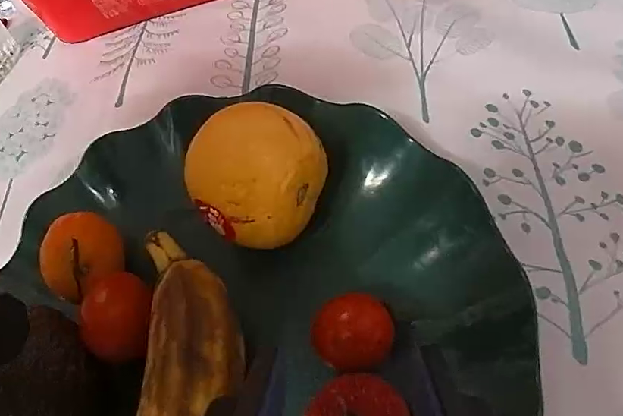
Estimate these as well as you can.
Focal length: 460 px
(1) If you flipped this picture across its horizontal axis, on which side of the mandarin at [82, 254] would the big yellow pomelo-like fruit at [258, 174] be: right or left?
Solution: right
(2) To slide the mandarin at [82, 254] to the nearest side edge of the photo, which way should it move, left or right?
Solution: left
